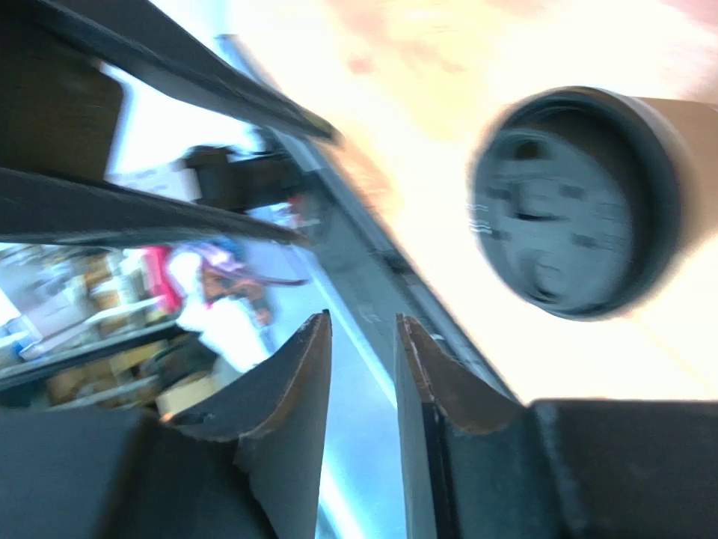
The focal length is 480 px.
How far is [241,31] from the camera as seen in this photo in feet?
2.156

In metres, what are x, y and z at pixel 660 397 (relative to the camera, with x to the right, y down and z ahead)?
(0.171, 0.072, 0.270)

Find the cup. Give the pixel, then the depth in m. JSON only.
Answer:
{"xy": [575, 203], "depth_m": 0.167}

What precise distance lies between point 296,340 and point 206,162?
0.475m

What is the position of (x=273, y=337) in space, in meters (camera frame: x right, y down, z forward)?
(-0.157, 0.126, 0.891)

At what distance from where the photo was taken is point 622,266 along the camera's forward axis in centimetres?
15.9

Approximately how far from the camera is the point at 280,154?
62.3 cm

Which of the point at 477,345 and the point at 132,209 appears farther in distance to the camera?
the point at 477,345

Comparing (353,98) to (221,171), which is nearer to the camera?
(353,98)

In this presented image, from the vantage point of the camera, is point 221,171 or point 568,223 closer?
point 568,223

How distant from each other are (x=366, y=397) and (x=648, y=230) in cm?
48.1

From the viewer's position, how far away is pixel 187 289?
0.979 meters

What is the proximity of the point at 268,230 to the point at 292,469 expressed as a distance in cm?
9.1

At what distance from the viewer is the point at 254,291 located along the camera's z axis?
0.898 metres

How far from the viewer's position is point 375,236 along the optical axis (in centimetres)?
49.5

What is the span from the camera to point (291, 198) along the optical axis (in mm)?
620

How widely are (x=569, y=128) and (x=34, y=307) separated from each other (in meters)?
1.085

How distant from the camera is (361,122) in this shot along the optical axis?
0.461 meters
